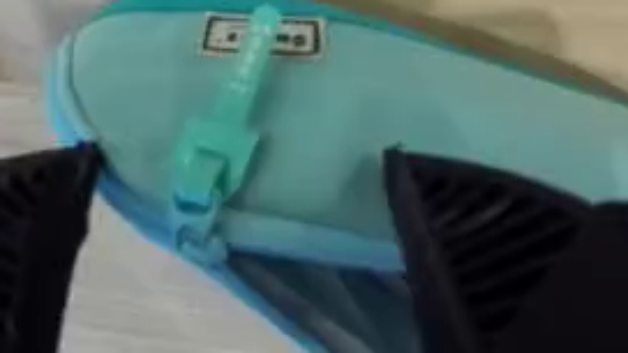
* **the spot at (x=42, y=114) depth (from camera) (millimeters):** 279
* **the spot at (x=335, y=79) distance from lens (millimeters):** 219
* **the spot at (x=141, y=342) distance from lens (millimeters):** 317
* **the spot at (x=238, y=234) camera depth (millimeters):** 197
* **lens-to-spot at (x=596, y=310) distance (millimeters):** 139
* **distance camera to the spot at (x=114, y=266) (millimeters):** 304
